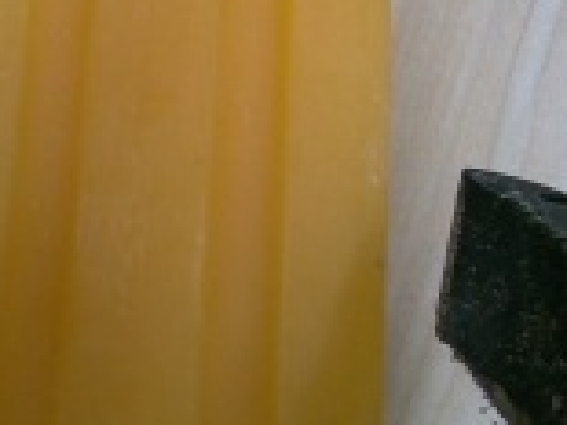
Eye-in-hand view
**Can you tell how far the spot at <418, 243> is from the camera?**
15.1 cm

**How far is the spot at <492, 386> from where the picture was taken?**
9.9 cm

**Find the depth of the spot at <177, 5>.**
12.0 cm

